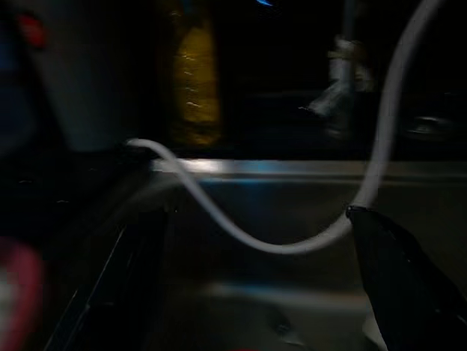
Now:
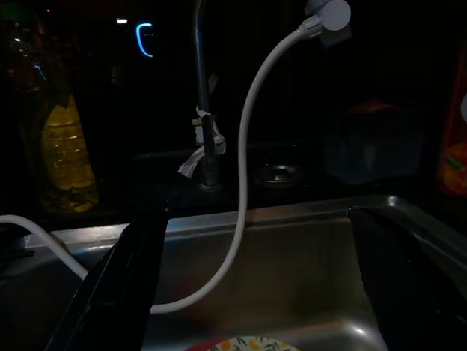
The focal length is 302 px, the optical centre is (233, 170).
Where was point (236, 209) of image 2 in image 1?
[367, 159]
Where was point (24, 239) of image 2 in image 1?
[155, 163]
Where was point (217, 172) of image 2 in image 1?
[350, 114]
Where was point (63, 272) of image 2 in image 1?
[186, 197]
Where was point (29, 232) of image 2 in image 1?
[161, 158]
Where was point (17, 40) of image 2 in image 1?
out of view
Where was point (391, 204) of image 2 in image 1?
out of view
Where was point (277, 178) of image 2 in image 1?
[420, 128]
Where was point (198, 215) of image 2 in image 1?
[323, 160]
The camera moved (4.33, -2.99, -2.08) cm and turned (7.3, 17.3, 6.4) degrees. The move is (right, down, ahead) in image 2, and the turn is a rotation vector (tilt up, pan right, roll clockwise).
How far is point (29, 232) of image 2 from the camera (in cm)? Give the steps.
In image 1: (161, 158)
Lens distortion: small
Without the rotation = (161, 158) rotated by (-7.3, -17.3, -6.4) degrees = (54, 213)
Disparity in x = 54 − 29 = 25 px
Pixels from centre = 54 − 233 = -179 px
Depth = (focal length × move right − pixels from centre × move ahead) ÷ disparity = (302 × 4.33 − (-179) × (-2.08)) ÷ 25 = (1307.66 − 372.32) ÷ 25 = 935.34 ÷ 25 = 37.4 cm
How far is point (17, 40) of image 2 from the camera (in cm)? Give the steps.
In image 1: out of view, so can't triangulate
Depth by eye ≈ 34.4 cm
